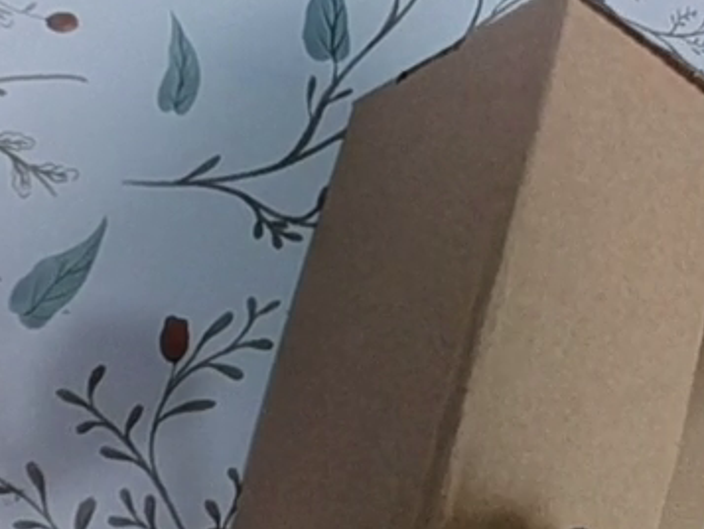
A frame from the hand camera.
(1) What distance is there between the spot at pixel (296, 480) and the spot at pixel (22, 117) in centimeters? Just the number.
Solution: 10.6
(2) Distance to the spot at pixel (22, 117) exceeds distance to the spot at pixel (551, 180) by how much in centimeters? Just the number.
Solution: 5.1
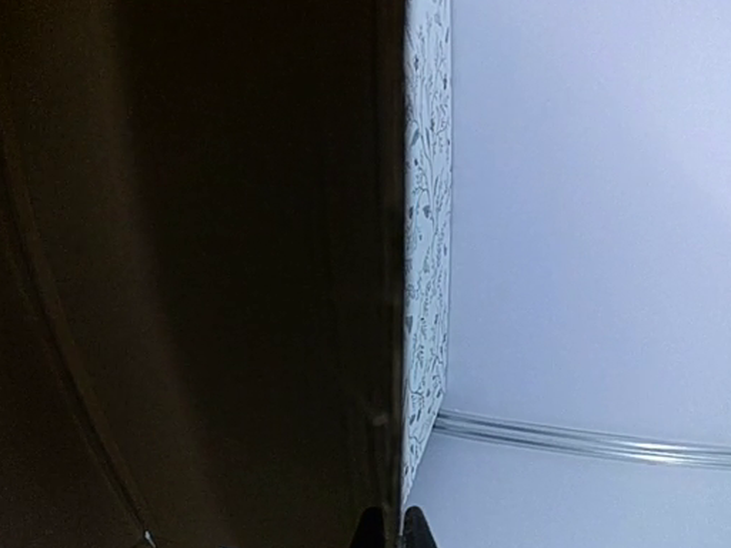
(3) What distance is there between the spot at pixel (661, 114) and the spot at pixel (614, 323) in centimeters? Just the number.
Solution: 29.8
(4) Distance to the spot at pixel (614, 323) exceeds distance to the spot at pixel (486, 16) by how much in centimeters? Just the number.
Solution: 12.2
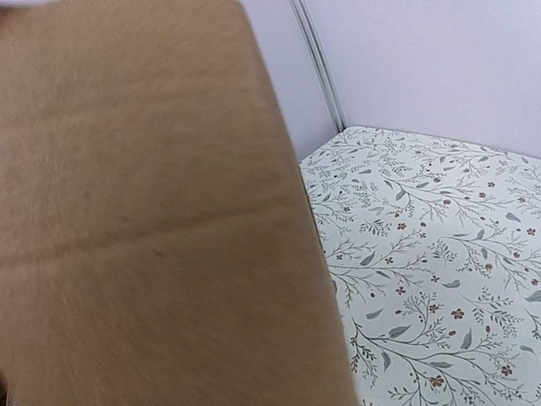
(5) What distance is there between the spot at pixel (375, 292) and the spot at pixel (368, 208) in centimeters? Just the number.
Solution: 19.7
(6) Distance to the spot at pixel (339, 211) exceeds distance to the spot at pixel (375, 292) by how much in centimeters? Just the number.
Solution: 18.2
